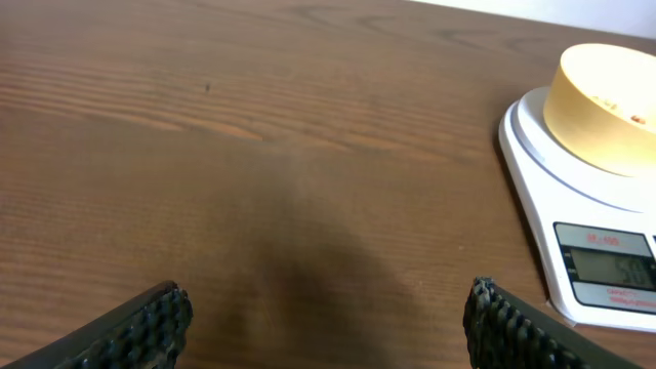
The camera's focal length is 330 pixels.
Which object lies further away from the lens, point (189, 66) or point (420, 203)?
point (189, 66)
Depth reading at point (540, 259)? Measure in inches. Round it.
9
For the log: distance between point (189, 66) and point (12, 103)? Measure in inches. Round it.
5
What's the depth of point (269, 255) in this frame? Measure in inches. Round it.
8
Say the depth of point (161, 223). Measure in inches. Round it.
8
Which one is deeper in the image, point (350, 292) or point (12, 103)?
point (12, 103)
